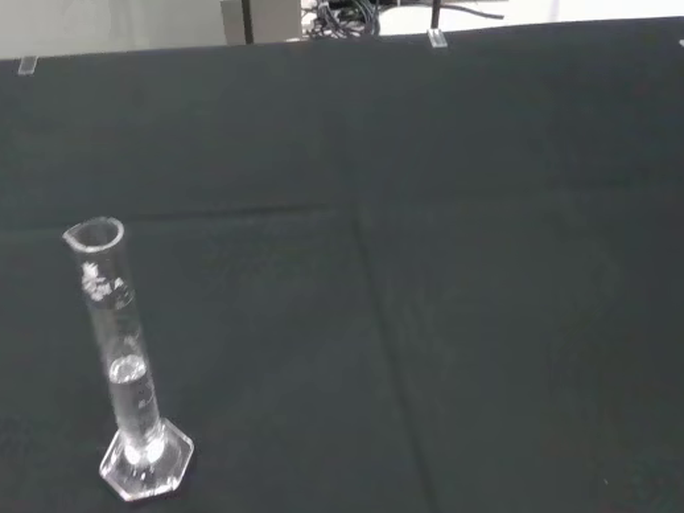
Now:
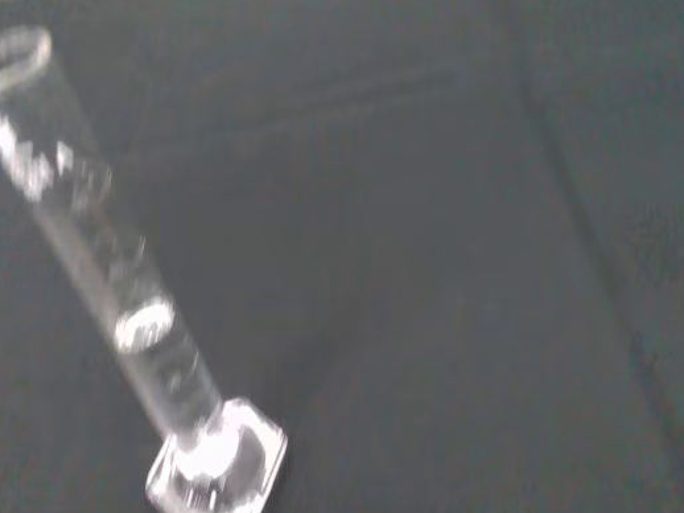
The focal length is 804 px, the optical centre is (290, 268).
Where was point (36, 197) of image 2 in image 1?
[97, 299]
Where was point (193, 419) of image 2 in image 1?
[145, 428]
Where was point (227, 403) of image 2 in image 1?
[153, 418]
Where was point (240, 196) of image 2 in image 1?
[161, 271]
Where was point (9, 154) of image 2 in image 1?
[90, 279]
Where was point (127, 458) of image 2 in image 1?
[83, 449]
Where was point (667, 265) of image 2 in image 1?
[428, 354]
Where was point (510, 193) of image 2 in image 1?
[343, 295]
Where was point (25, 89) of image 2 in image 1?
[109, 250]
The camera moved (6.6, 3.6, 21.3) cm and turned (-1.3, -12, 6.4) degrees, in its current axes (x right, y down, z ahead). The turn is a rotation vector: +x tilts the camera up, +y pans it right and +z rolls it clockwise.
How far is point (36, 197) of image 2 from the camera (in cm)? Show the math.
Match in image 1: (97, 299)
Lens distortion: small
Corrected for the turn = (97, 299) rotated by (1.3, 12, -6.4) degrees = (272, 292)
Shift in x = 272 - 36 = 236 px
Pixels from centre = 272 - 290 = -18 px
Depth = (focal length · move right - pixels from centre · move ahead) / shift = (804 · 6.6 - (-18) · 21.3) / 236 = (5306.4 - (-383.4)) / 236 = 5689.8 / 236 = 24.1 cm
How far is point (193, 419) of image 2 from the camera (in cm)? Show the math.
Match in image 1: (145, 428)
Lens distortion: small
Corrected for the turn = (145, 428) rotated by (1.3, 12, -6.4) degrees = (332, 413)
Shift in x = 332 - 193 = 139 px
Pixels from centre = 332 - 290 = 42 px
Depth = (focal length · move right - pixels from centre · move ahead) / shift = (804 · 6.6 - 42 · 21.3) / 139 = (5306.4 - 894.6) / 139 = 4411.8 / 139 = 31.7 cm
